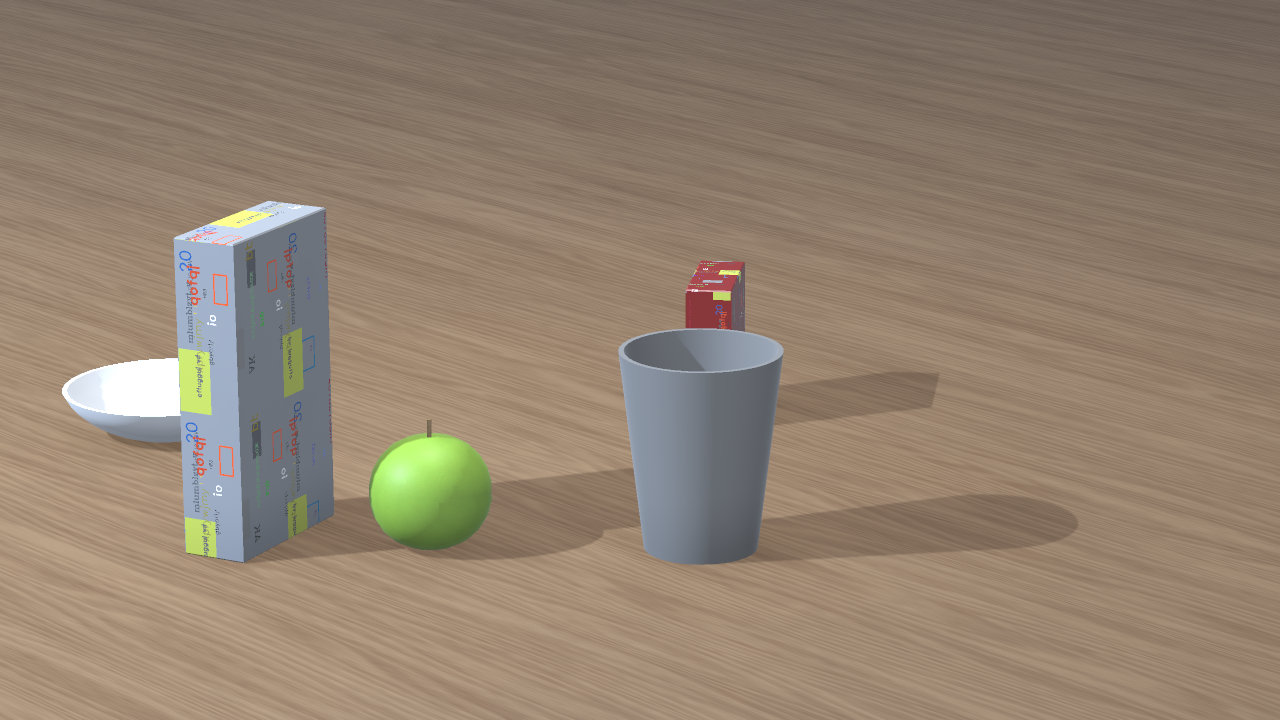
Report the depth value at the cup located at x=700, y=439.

The cup located at x=700, y=439 sits about 6.9 ft away.

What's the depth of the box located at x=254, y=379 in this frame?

Roughly 6.9 ft.

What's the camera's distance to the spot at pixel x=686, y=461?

Looks like 6.9 ft.

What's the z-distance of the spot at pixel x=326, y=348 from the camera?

The camera is 7.1 ft from the spot at pixel x=326, y=348.

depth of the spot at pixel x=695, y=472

Around 6.9 ft.

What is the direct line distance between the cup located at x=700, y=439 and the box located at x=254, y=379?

I'd say 0.8 ft.

